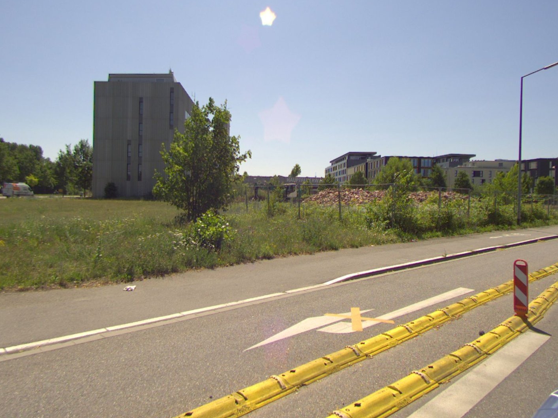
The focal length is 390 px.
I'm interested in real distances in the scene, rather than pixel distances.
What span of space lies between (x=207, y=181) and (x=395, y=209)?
7.31 meters

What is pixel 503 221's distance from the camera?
22.0 metres

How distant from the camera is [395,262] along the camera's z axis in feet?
30.4

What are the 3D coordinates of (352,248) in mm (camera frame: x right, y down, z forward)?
(2056, 1067, 11333)

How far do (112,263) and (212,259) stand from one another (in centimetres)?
198

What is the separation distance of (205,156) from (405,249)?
29.8 feet

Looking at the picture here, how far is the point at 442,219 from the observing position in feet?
56.4

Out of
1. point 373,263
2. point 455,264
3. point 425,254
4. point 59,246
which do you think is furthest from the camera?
point 425,254

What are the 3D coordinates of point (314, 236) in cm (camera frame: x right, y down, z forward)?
(98, 74, 1130)

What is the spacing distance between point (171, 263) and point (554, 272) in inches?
315

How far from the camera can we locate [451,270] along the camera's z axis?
348 inches

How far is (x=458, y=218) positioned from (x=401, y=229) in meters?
5.94

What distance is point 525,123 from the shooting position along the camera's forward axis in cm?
2316

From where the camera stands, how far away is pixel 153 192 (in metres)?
15.7

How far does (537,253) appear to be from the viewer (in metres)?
12.5

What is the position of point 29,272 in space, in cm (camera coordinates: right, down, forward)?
(-405, 99, 609)

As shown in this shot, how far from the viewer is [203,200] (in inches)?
616

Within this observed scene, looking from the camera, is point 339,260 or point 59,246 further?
point 339,260

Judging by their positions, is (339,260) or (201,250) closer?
(201,250)

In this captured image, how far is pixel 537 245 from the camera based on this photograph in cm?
1492

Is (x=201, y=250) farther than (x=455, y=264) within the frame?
No

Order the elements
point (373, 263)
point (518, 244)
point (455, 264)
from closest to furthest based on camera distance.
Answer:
point (373, 263) → point (455, 264) → point (518, 244)

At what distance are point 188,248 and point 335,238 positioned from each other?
188 inches
